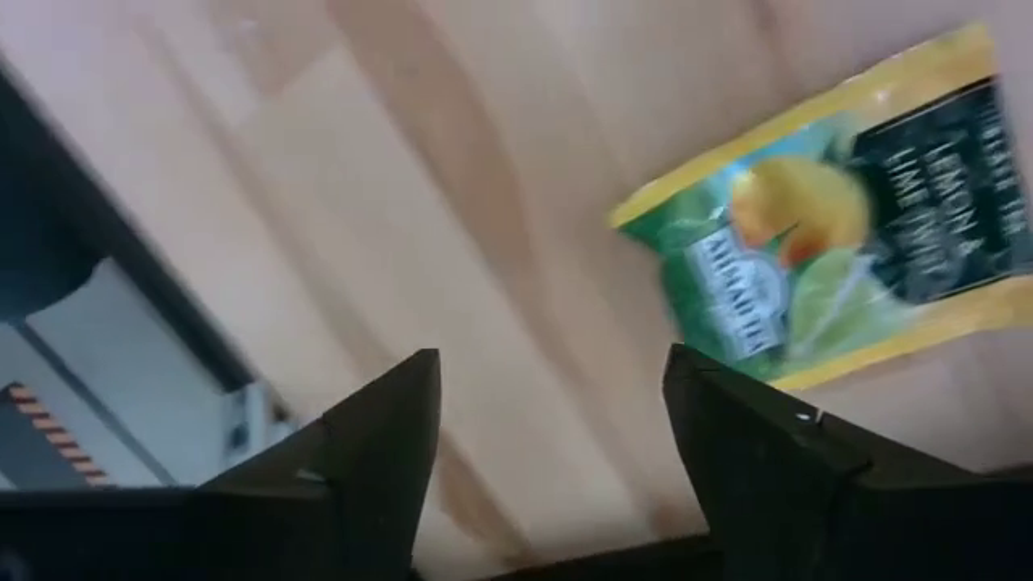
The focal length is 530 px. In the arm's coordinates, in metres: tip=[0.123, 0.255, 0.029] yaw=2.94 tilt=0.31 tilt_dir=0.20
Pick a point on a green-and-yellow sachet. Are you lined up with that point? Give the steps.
Green-and-yellow sachet: pixel (840, 226)
Where the gripper would land: (594, 293)
Error right in the image: about 0.053 m
Error up in the image: about 0.025 m
Image right, in the arm's axes = (cos(yaw), sin(yaw)) = (cos(2.94), sin(2.94)) = (-0.980, 0.200)
Image up, in the arm's axes = (-sin(yaw), cos(yaw)) = (-0.200, -0.980)
Move = error right * image right + error up * image up = 0.053 * (-0.980, 0.200) + 0.025 * (-0.200, -0.980) = (-0.057, -0.014) m
New position = tip + move = (0.123, 0.255) + (-0.057, -0.014) = (0.066, 0.241) m
Length of the move = sqrt((-0.057)^2 + (-0.014)^2) = 0.059 m
Lined up (within 0.02 m)? 0.059 >= 0.02, so no
